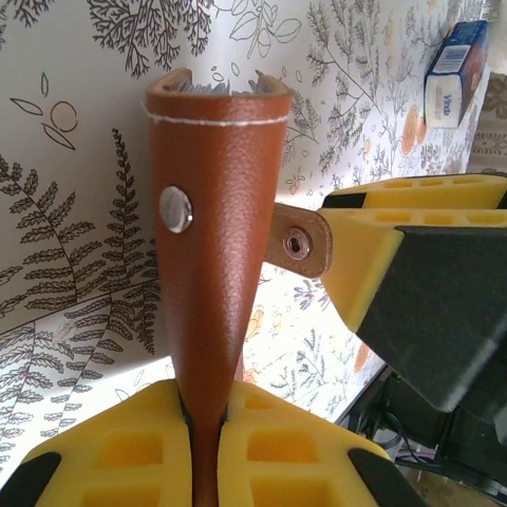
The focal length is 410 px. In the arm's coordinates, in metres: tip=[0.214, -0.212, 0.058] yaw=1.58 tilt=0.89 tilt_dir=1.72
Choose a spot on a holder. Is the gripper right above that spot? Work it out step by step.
Holder: pixel (213, 232)
Spot straight below the gripper: (82, 339)
Offset right in the picture ≈ -0.015 m, after correcting for the viewing angle (in raw pixels, the point is right of the landing spot)
Offset up in the picture ≈ 0.047 m
Picture right, in the arm's axes = (cos(yaw), sin(yaw)) = (cos(1.58), sin(1.58)) = (-0.009, 1.000)
Picture up, in the arm's axes = (-sin(yaw), cos(yaw)) = (-1.000, -0.009)
Move = offset right · picture right + offset up · picture up = -0.015 · (-0.009, 1.000) + 0.047 · (-1.000, -0.009) = (-0.047, -0.015) m
Target = tip + move = (0.214, -0.212) + (-0.047, -0.015) = (0.167, -0.227) m
Length of the move = √((-0.047)² + (-0.015)²) = 0.049 m
Lined up (within 0.02 m)? 0.049 ≥ 0.02, so no
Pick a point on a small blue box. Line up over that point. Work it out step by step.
Small blue box: pixel (452, 75)
Spot straight below the gripper: (82, 339)
Offset right in the picture ≈ 0.331 m
Offset up in the picture ≈ 0.084 m
Picture right, in the arm's axes = (cos(yaw), sin(yaw)) = (cos(1.58), sin(1.58)) = (-0.009, 1.000)
Picture up, in the arm's axes = (-sin(yaw), cos(yaw)) = (-1.000, -0.009)
Move = offset right · picture right + offset up · picture up = 0.331 · (-0.009, 1.000) + 0.084 · (-1.000, -0.009) = (-0.087, 0.330) m
Target = tip + move = (0.214, -0.212) + (-0.087, 0.330) = (0.127, 0.118) m
Length of the move = √((-0.087)² + 0.330²) = 0.341 m
Lined up before the move (within 0.02 m)? 0.341 ≥ 0.02, so no
